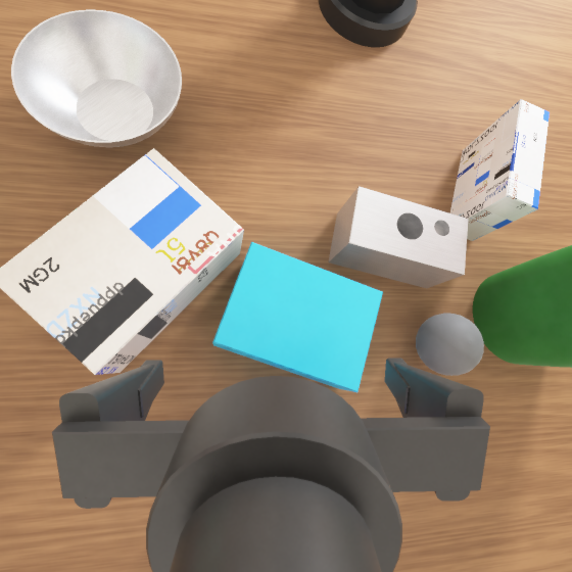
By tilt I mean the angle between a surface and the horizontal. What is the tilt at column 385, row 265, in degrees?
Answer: 90°
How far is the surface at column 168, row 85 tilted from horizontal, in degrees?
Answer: 53°
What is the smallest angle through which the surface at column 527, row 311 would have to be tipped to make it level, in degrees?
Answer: 89°
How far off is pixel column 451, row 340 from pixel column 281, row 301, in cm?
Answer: 11.2 cm
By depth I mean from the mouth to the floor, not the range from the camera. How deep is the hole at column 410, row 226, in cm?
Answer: 2.2 cm
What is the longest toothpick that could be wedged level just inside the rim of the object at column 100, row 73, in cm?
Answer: 9.7 cm
